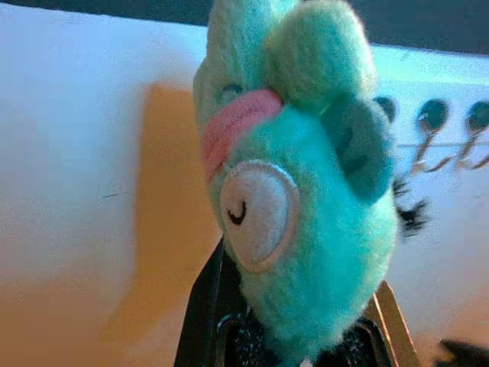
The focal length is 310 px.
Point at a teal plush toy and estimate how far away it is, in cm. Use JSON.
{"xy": [306, 213], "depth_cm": 5.7}
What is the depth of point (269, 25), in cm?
7.1
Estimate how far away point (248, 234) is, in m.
0.062
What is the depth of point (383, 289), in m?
0.067
